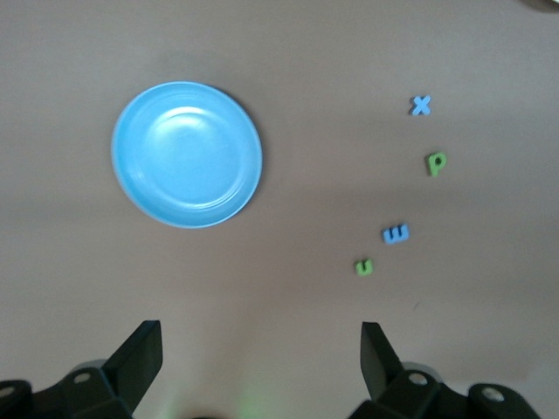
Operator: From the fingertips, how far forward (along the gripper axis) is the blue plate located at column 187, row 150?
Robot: 322 mm
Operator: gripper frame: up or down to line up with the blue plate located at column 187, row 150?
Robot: Up
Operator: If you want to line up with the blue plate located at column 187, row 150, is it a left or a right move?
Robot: Left
